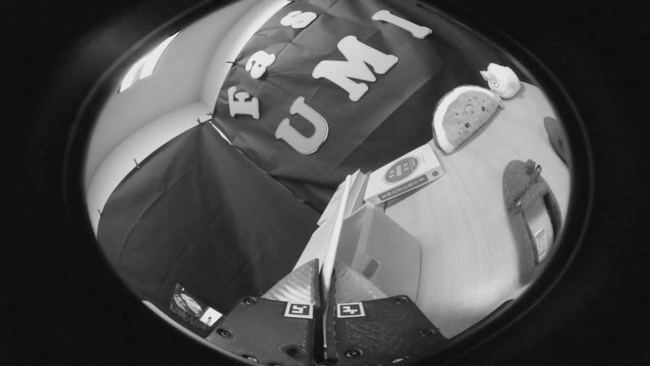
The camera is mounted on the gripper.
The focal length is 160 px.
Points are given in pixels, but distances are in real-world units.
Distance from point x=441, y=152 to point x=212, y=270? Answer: That's roughly 1359mm.
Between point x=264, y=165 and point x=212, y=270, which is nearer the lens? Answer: Going with point x=212, y=270.
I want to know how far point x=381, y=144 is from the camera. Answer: It's 774mm away.
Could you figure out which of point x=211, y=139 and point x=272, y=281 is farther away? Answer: Looks like point x=211, y=139.
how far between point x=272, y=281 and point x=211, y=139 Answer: Roughly 1284mm in a straight line.
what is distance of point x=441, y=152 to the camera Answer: About 477mm.
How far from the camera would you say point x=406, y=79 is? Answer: 524mm.
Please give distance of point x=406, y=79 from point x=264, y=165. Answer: 1073mm
